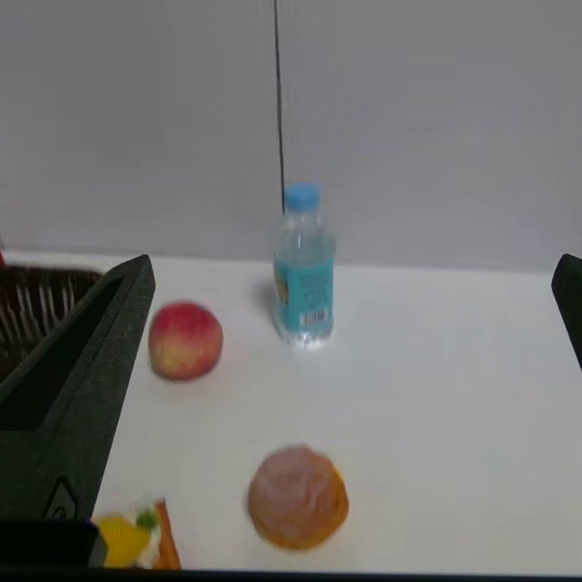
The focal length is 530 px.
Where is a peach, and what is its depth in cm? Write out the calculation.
Pixel: (185, 336)
Edges: (185, 301), (185, 379)
Apparent size = 379 − 301 = 78 px
Physical size ≈ 7.7 cm
Distance = focal length × physical size ÷ apparent size = 530 × 7.7 ÷ 78 = 52.3 cm
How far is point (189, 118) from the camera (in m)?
0.607
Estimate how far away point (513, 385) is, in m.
0.531
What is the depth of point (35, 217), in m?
0.712
